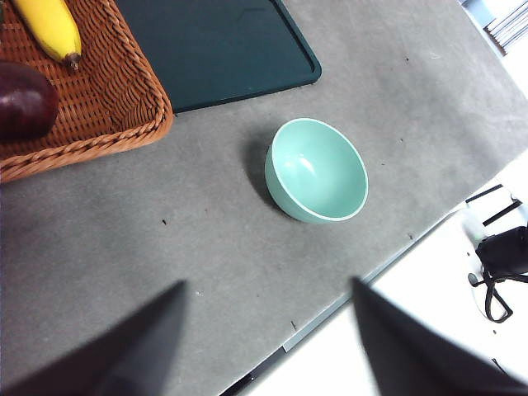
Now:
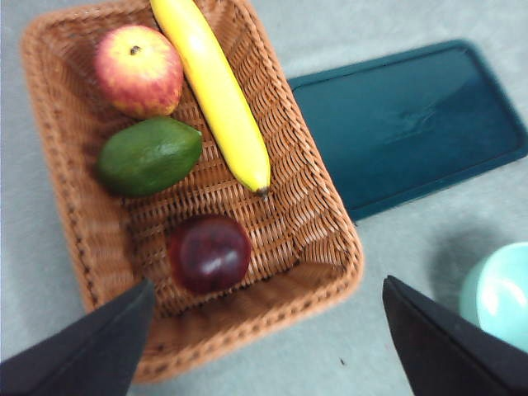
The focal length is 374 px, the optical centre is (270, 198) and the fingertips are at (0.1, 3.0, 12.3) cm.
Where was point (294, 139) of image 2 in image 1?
[104, 15]
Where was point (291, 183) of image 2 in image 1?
[105, 60]
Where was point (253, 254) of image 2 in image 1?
[67, 125]
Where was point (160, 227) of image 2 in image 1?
out of view
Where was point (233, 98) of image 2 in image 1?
out of view
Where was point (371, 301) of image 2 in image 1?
[192, 175]
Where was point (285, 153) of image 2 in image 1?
[97, 31]
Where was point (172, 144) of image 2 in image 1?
out of view
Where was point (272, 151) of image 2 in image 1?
[85, 34]
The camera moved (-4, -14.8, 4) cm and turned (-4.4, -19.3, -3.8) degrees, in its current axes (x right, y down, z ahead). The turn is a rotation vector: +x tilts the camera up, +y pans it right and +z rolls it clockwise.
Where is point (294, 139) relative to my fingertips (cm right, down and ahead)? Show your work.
Match in image 1: (104, 15)
Lens distortion: small
Without the rotation = (104, 15) rotated by (4.4, 19.3, 3.8) degrees = (249, -12)
Parallax in y = -12 - 139 = -151 px
Pixels from centre = -12 - 198 = -210 px
Depth = (focal length * move down - pixels from centre * move ahead) / parallax = (374 * (-14.8) - (-210) * 4) / (-151) = (-5535.2 - (-840)) / (-151) = -4695.2 / (-151) = 31.1 cm
Right of the camera = (x - centre x) * depth / focal length = (294 - 270) * 31.1 / 374 = 2.0 cm
Down from the camera = (y - centre y) * depth / focal length = (139 - 198) * 31.1 / 374 = -4.9 cm
Offset = (right, down, depth) - fingertips = (2.0, -4.9, 31.1) - (0.1, 3.0, 12.3) = (1.9, -7.9, 18.8) cm
Between the fingers? no
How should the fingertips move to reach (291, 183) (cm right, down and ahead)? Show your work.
Match in image 1: (105, 60)
Lens distortion: small
Without the rotation = (105, 60) rotated by (4.4, 19.3, 3.8) degrees = (247, 33)
Parallax in y = 33 - 183 = -150 px
Pixels from centre = 33 - 198 = -165 px
Depth = (focal length * move down - pixels from centre * move ahead) / parallax = (374 * (-14.8) - (-165) * 4) / (-150) = (-5535.2 - (-660)) / (-150) = -4875.2 / (-150) = 32.5 cm
Right of the camera = (x - centre x) * depth / focal length = (291 - 270) * 32.5 / 374 = 1.8 cm
Down from the camera = (y - centre y) * depth / focal length = (183 - 198) * 32.5 / 374 = -1.3 cm
Offset = (right, down, depth) - fingertips = (1.8, -1.3, 32.5) - (0.1, 3.0, 12.3) = (1.7, -4.3, 20.2) cm
Between the fingers? no
